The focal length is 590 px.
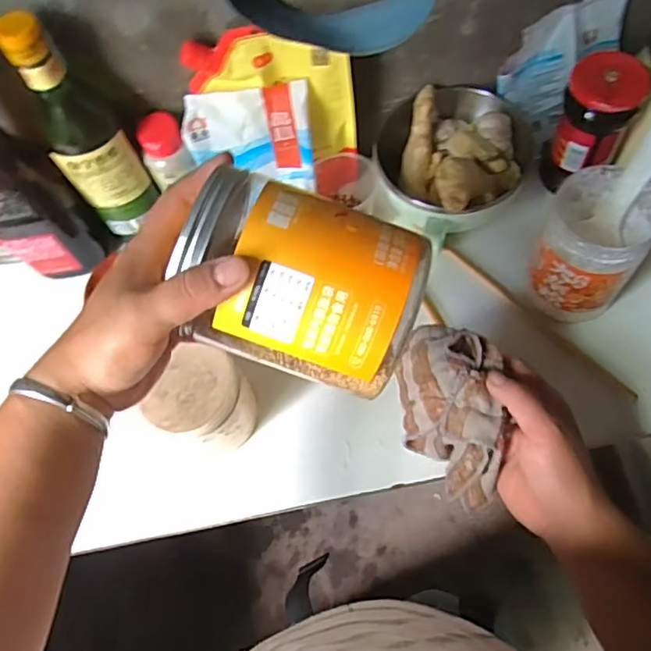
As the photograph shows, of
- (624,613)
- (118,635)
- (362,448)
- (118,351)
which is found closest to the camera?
(118,351)

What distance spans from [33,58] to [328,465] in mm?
401

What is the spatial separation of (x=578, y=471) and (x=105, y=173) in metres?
0.461

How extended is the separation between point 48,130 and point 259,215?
0.321m

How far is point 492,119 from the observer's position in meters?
0.574

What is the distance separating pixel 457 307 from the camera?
0.581 metres

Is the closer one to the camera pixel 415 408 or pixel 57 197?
pixel 415 408

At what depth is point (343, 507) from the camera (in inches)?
51.39

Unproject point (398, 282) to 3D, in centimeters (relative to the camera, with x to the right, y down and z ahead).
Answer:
(3.5, -2.1, 28.6)

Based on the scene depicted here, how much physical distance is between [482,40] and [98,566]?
1.077m

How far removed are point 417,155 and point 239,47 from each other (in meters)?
0.197

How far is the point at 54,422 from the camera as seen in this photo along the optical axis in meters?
0.277

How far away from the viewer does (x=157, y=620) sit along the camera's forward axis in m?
1.148

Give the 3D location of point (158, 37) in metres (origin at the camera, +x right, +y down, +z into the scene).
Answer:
(-0.140, -0.242, 0.494)

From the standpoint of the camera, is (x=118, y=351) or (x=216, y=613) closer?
(x=118, y=351)

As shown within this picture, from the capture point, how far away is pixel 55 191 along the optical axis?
0.546m

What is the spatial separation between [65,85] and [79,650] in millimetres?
989

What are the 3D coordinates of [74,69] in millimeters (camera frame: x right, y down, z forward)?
(-211, -215, 496)

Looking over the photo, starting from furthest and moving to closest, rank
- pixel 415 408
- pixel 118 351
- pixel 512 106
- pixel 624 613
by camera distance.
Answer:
pixel 512 106, pixel 415 408, pixel 624 613, pixel 118 351

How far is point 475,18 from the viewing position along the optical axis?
0.530 metres

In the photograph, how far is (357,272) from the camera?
0.935 ft

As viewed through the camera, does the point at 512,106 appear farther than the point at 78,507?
Yes

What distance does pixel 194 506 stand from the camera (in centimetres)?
49.9
